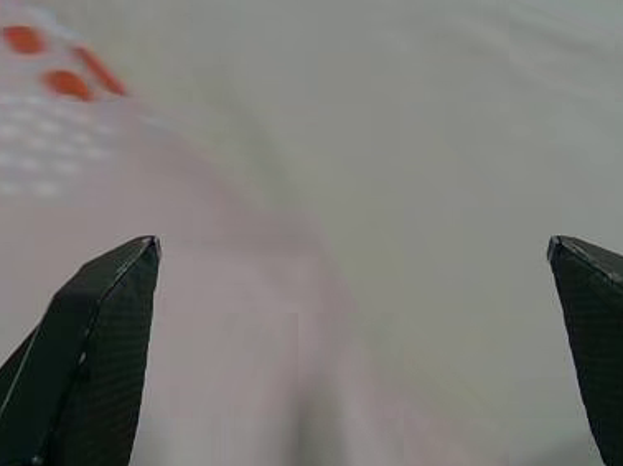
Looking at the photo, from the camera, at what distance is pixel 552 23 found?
1.620 feet

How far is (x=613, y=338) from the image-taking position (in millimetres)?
94

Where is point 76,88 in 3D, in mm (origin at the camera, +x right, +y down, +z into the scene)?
(-104, -64, 287)

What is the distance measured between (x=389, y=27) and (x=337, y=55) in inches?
1.90

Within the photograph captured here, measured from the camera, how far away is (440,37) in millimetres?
485

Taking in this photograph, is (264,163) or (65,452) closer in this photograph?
(65,452)

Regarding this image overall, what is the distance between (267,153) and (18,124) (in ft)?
0.682

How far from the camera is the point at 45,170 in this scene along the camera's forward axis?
241mm

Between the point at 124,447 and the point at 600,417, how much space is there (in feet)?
0.221

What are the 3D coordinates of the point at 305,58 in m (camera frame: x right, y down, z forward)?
(-0.004, -0.127, 0.473)

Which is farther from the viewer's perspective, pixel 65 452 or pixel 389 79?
pixel 389 79

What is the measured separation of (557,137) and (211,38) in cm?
25.6

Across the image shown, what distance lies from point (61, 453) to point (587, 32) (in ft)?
1.679

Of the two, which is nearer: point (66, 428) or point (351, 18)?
point (66, 428)

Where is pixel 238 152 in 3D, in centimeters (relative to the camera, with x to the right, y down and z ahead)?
(-4.9, -5.5, 44.3)

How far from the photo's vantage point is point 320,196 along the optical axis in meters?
0.431

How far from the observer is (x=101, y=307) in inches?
3.40

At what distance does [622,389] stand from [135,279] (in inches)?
2.78

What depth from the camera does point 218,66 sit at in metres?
0.469

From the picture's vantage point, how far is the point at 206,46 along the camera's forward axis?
47.6 centimetres

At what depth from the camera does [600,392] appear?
0.099m
